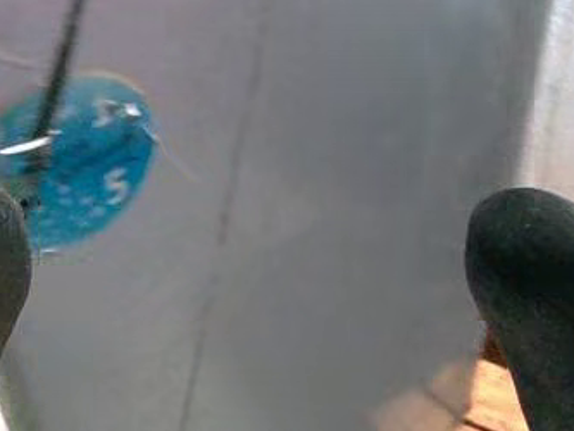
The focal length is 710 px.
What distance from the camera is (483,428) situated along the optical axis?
2.697 feet

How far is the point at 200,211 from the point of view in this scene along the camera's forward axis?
319 millimetres

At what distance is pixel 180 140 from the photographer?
0.29 m

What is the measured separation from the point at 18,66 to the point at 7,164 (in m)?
0.03

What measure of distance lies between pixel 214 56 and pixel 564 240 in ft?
0.71

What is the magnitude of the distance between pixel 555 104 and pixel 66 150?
0.89 meters

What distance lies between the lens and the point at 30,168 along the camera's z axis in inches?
9.18

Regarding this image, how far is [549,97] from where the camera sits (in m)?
1.00

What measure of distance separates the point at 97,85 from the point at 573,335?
19.7 cm

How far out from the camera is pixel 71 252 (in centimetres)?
26.6

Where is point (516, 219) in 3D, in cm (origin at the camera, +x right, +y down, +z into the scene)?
(3.0, 0.0, 9.6)

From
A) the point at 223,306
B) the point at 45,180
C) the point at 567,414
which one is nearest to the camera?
the point at 567,414

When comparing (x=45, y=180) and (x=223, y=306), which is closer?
(x=45, y=180)

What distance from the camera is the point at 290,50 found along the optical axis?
1.053 feet

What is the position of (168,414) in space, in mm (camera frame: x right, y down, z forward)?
(-63, 105, 371)

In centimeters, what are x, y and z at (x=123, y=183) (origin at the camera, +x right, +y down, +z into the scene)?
(-6.5, -1.3, 27.2)

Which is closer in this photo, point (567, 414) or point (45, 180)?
point (567, 414)

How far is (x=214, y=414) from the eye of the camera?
0.41 metres

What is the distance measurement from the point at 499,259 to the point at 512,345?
0.01 meters

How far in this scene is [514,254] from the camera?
3.71 inches

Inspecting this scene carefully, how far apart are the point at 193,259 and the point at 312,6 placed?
130 millimetres

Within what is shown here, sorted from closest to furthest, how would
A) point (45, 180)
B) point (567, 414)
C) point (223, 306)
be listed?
point (567, 414) < point (45, 180) < point (223, 306)
